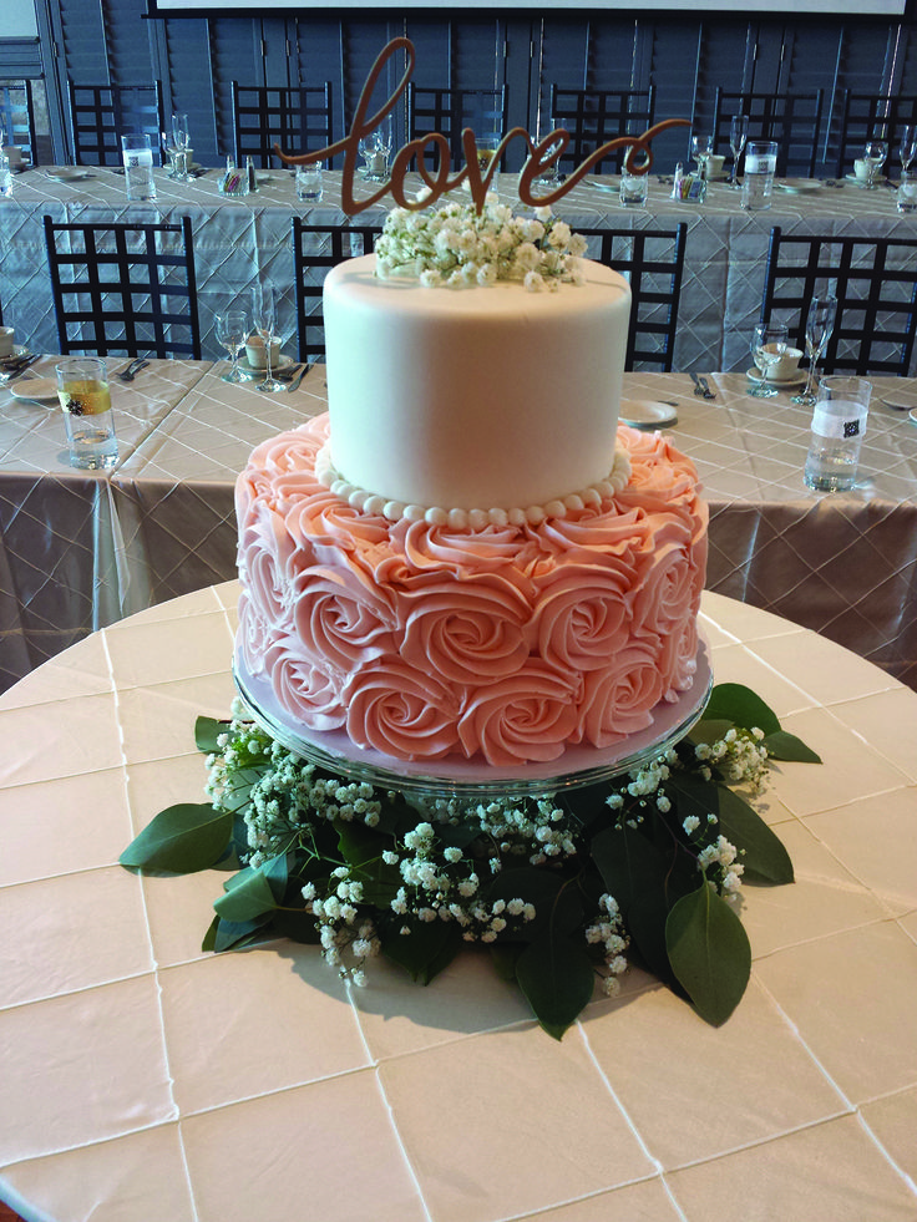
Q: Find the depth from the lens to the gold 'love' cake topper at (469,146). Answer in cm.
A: It's about 100.8 cm away.
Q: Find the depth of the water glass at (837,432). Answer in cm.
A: It's about 173.9 cm away.
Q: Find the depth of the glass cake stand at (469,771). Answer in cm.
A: It's about 105.0 cm away.
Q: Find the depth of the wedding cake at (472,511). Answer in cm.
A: It's about 106.2 cm away.
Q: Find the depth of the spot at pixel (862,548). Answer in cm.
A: It's about 174.6 cm away.
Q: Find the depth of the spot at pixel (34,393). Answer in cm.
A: It's about 201.2 cm away.
